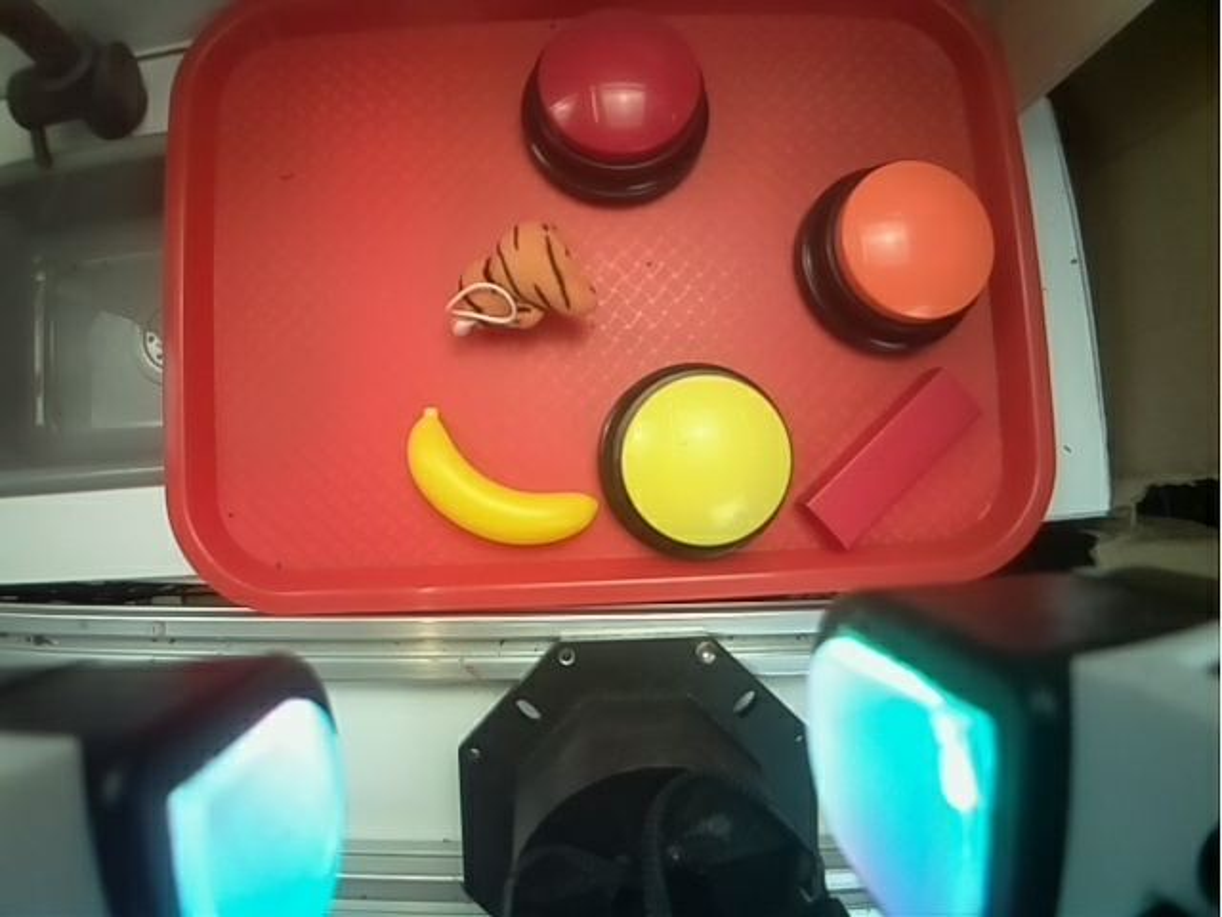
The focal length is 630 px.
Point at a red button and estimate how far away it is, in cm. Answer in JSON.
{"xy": [621, 86], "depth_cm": 26.0}
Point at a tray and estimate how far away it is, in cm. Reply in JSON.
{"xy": [350, 163], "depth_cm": 29.1}
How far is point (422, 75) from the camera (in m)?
0.294
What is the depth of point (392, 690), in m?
0.278
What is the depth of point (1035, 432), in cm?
28.3
